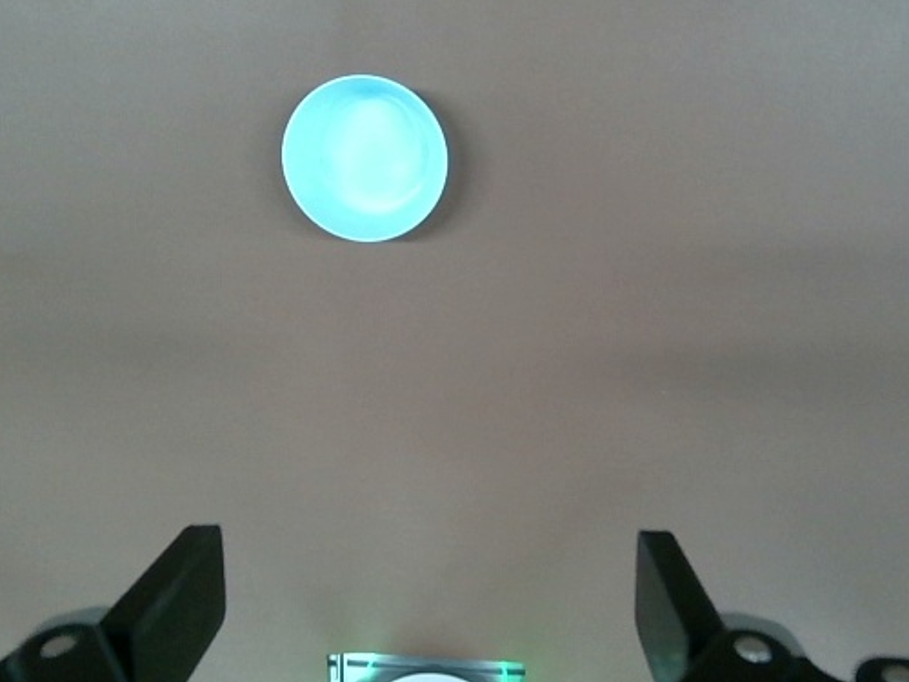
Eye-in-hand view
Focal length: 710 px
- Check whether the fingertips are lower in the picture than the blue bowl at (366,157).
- Yes.
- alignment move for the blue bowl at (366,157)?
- Adjust 7.6 centimeters left and 11.8 centimeters up.
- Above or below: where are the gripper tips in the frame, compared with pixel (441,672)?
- The gripper tips appear above pixel (441,672) in the frame.
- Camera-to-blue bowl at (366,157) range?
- Looks like 55.0 centimeters.
